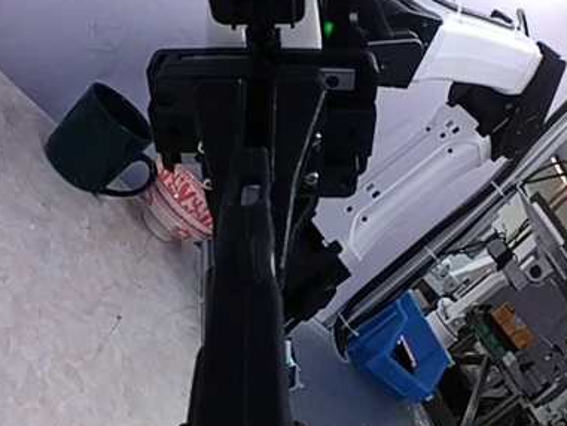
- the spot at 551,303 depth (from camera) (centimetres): 367.7
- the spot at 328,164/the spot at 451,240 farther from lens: spot at 451,240
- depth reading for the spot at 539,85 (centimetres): 48.1
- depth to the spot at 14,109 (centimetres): 51.0
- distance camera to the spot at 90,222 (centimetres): 49.0
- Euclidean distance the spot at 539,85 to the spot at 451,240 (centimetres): 36.1
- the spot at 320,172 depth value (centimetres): 23.8
